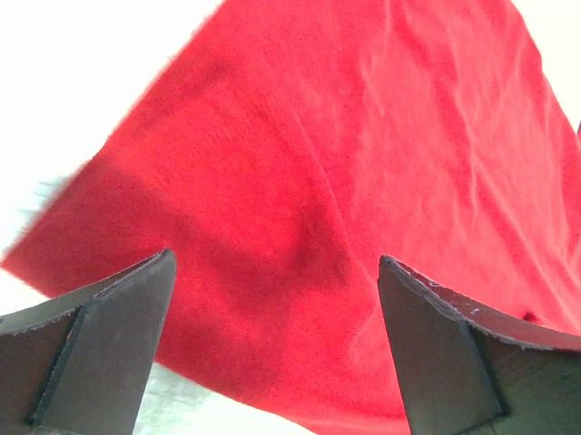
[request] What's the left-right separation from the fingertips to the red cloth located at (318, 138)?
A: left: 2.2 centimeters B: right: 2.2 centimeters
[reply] B
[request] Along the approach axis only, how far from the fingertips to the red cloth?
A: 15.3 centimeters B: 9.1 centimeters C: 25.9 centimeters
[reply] B
